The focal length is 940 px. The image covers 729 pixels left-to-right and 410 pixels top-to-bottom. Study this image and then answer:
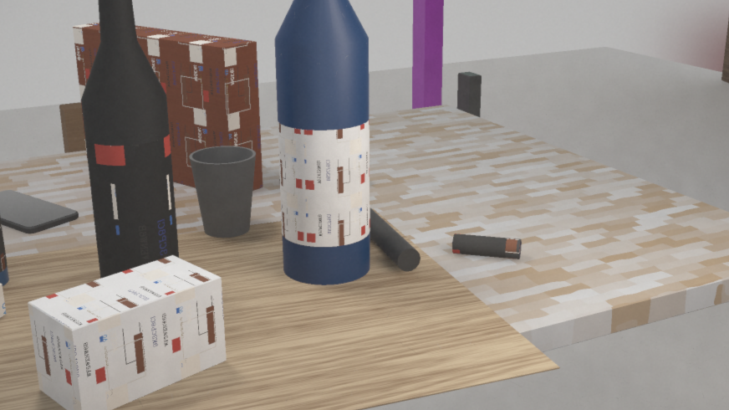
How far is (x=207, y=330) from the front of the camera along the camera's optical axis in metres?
0.747

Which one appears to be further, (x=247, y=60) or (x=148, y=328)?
(x=247, y=60)

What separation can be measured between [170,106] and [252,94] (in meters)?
0.116

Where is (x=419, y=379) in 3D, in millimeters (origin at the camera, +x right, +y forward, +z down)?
(43, 738, 137)

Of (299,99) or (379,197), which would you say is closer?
(299,99)

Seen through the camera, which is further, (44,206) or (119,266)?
(44,206)

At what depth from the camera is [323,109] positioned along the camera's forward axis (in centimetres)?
85.4

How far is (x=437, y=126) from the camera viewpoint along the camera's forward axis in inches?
58.91

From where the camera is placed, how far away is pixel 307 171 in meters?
0.876

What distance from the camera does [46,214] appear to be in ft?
3.575

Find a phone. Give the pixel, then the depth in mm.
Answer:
[31, 212], 1095 mm

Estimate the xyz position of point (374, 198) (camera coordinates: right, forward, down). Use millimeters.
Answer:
(13, 1161, -8)

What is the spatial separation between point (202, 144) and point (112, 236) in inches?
12.89

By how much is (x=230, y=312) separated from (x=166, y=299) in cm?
14.9

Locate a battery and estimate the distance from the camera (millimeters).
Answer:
(486,246), 969 millimeters

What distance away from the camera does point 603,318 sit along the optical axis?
0.861 m

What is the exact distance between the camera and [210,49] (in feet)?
3.674

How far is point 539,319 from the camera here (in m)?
0.840

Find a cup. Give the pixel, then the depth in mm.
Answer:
[224, 188], 1008 mm

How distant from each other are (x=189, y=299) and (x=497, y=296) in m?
0.307

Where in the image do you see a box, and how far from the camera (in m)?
(127, 335), 0.692 m
